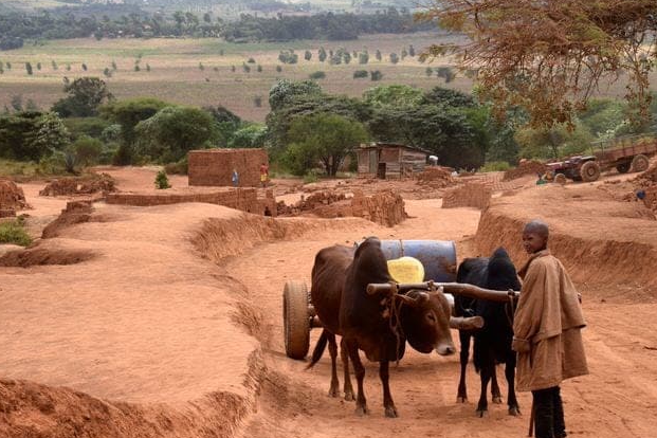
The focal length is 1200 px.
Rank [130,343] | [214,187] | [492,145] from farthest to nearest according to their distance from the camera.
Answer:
[492,145], [214,187], [130,343]

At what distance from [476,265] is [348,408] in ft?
6.78

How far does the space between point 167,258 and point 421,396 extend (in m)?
8.35

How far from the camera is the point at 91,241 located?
21528 millimetres

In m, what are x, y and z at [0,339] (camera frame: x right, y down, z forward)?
(-3.51, 1.29, 12.98)

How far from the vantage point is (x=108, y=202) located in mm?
34194

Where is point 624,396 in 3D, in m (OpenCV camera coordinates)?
(2.93, 1.75, 11.80)

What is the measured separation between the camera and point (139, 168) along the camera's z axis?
6415cm

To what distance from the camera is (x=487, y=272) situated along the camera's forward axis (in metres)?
11.4

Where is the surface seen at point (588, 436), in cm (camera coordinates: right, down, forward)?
(218, 182, 1001)

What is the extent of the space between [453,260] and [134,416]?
26.0ft

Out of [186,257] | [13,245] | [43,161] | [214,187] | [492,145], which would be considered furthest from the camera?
[492,145]

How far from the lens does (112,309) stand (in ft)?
48.5

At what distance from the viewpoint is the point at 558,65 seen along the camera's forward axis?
72.7ft

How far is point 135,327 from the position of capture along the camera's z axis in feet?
44.2

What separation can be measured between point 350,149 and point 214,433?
55.4 metres

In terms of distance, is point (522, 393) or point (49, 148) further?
point (49, 148)

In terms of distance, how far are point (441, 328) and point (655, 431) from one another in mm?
2015

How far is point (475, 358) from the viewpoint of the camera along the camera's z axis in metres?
11.3

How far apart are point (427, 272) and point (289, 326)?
2066mm

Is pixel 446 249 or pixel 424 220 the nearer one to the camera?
pixel 446 249

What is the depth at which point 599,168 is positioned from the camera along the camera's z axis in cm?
4710

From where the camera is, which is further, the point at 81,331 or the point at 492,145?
the point at 492,145
